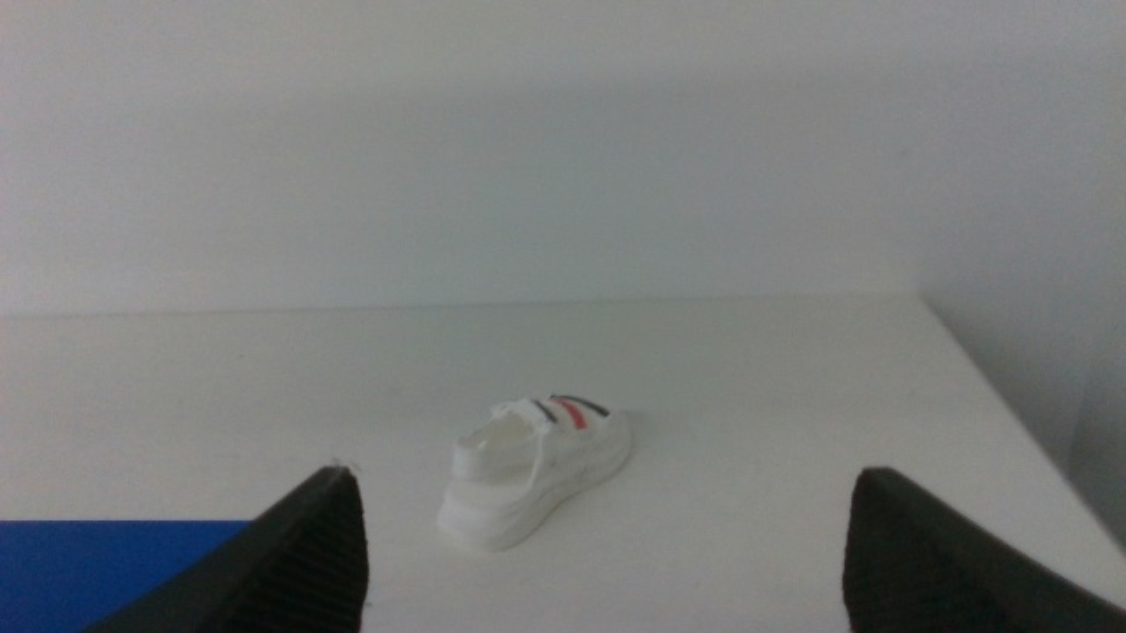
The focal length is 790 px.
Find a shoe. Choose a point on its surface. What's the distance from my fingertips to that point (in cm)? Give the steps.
Where the fingertips would meet: pixel (607, 526), depth ≈ 11.9 cm
Shoe: pixel (532, 465), depth ≈ 42.4 cm
Ahead = object depth − fingertip depth = 42.4 − 11.9 = 30.5 cm
Right of the fingertips ≈ -2.3 cm
Down from the fingertips ≈ 4.9 cm
Distance = √(ahead² + right² + down²) = √(30.5² + (-2.3)² + 4.9²) = 31.0 cm
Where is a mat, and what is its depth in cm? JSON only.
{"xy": [106, 572], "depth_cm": 38.4}
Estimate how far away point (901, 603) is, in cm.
10.1
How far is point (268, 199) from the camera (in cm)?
64.7
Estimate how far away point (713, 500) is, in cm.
42.0
